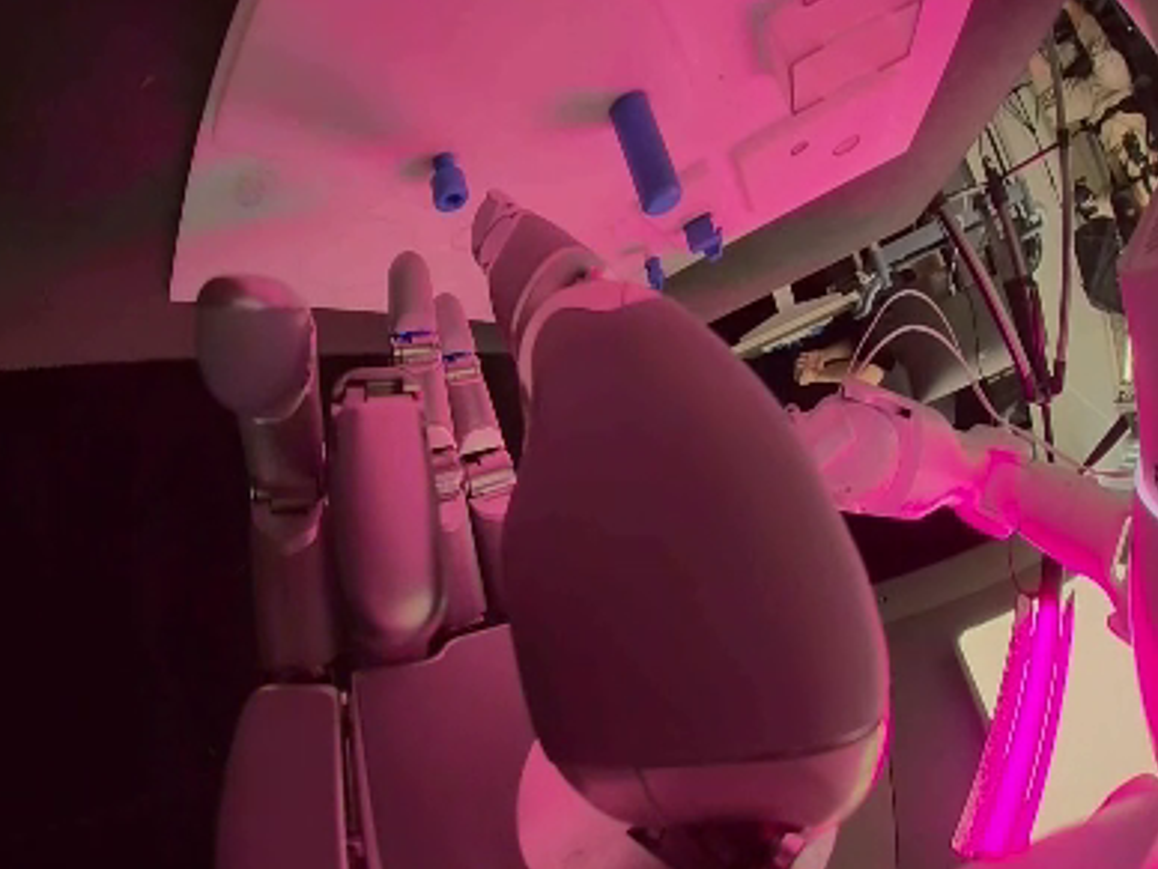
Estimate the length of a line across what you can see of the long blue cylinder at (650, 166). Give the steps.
Actual size ≈ 4.3 cm
Edge pixels: (626, 96), (665, 209)
Size in pixels = √((665 − 626)² + (209 − 96)²) = 120 px
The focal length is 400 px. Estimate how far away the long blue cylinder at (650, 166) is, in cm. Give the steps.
Distance from the camera = focal length × actual size ÷ size in pixels = 400 × 4.3 ÷ 120 = 14.3 cm
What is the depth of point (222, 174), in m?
0.111
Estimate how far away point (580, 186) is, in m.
0.210
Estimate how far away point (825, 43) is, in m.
0.119
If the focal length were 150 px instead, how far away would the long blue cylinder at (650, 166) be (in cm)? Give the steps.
Distance from the camera = focal length × actual size ÷ size in pixels = 150 × 4.3 ÷ 120 = 5.4 cm
